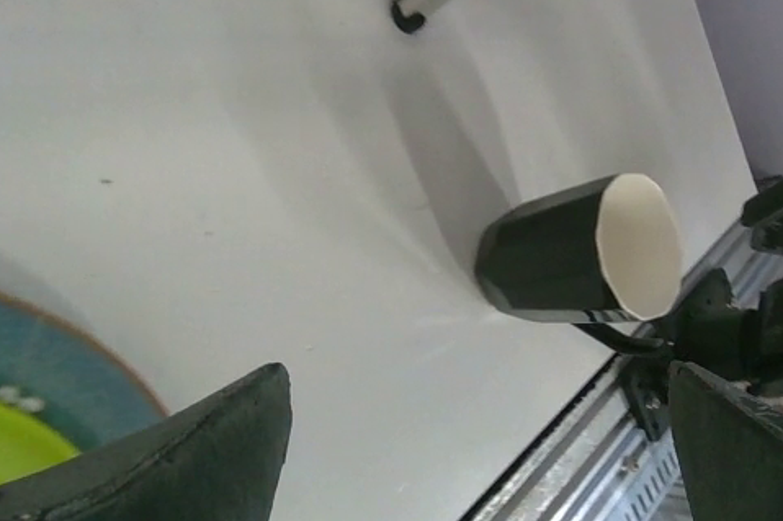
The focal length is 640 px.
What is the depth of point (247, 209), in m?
0.319
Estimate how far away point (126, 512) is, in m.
0.081
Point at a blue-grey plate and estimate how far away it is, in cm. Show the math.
Location: (30, 360)
Endpoints: (31, 412), (73, 327)
Span in the image = √((73 - 31)² + (412 - 327)²) = 95 px
True span ≈ 3.4 cm
Distance = focal length × true span / span in the image = 640 × 3.4 / 95 = 22.9 cm
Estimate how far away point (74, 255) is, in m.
0.266
